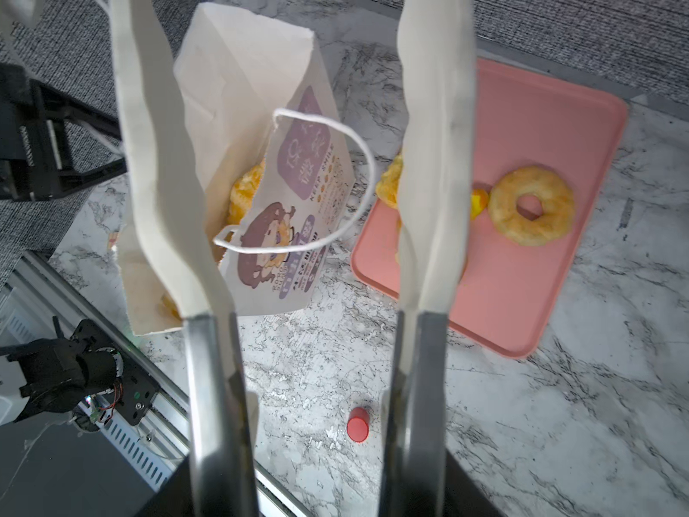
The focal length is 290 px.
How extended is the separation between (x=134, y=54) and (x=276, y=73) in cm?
23.1

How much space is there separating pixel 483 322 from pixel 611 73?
403mm

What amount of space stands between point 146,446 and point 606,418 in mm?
653

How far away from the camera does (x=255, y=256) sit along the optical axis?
0.783ft

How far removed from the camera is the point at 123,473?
448 mm

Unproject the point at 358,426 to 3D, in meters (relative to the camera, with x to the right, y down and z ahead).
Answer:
(0.015, 0.205, 0.388)

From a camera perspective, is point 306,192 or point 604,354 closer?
point 306,192

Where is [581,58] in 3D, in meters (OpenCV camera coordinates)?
(0.361, -0.287, 0.466)

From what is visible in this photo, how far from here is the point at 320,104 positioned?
0.251 meters

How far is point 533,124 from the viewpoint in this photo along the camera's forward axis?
454 mm

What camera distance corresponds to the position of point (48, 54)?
0.439 meters

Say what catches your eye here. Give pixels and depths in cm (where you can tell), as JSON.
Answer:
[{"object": "ring cake", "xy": [532, 206]}, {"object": "bag", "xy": [241, 89], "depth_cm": 27.8}, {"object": "small red cylinder", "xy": [358, 425], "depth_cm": 38.8}]

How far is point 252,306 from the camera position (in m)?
0.261

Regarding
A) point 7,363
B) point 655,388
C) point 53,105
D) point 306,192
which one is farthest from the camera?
point 655,388

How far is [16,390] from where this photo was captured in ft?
1.046

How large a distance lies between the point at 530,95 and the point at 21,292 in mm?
983

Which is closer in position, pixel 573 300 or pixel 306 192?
pixel 306 192

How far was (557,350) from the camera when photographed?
0.411 m
